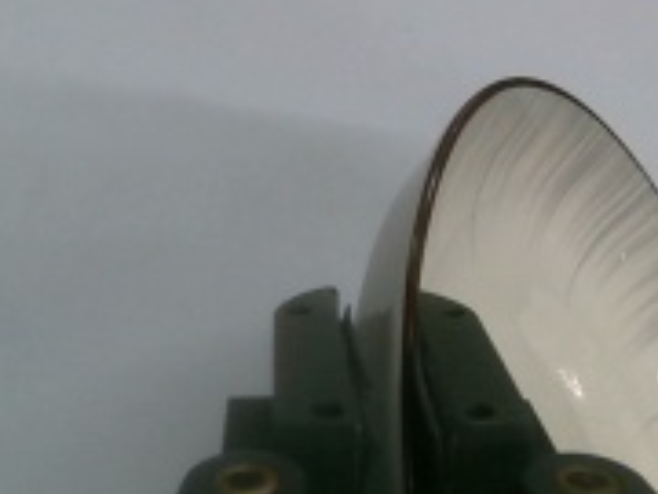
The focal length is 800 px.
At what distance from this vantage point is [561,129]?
18.0 centimetres

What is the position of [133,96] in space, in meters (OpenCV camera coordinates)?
(-0.056, -0.042, 0.227)

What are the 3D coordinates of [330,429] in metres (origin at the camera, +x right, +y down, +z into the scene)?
(0.000, 0.018, 0.078)

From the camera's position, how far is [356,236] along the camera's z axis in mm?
239

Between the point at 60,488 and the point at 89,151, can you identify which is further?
the point at 89,151

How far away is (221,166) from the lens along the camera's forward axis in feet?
0.750

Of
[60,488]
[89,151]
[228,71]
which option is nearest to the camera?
[60,488]

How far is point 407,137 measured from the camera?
276 millimetres

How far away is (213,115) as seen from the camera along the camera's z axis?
239mm

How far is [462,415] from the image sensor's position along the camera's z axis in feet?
0.256

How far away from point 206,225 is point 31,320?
5.6 cm

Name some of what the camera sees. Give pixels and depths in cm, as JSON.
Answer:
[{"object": "plate", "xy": [597, 345], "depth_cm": 19.9}]

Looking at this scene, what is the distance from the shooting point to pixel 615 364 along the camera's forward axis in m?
0.201

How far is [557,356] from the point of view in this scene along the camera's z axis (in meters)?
0.195

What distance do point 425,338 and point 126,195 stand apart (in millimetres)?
133

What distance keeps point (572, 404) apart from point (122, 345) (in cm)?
11.1

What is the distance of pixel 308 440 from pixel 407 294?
0.078ft

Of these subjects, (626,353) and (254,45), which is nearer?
(626,353)
